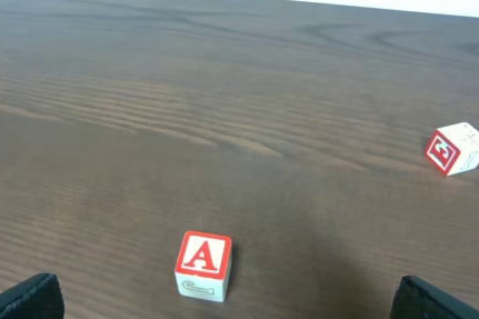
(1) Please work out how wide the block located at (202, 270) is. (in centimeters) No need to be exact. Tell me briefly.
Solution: The block located at (202, 270) has a width of 3 centimetres.
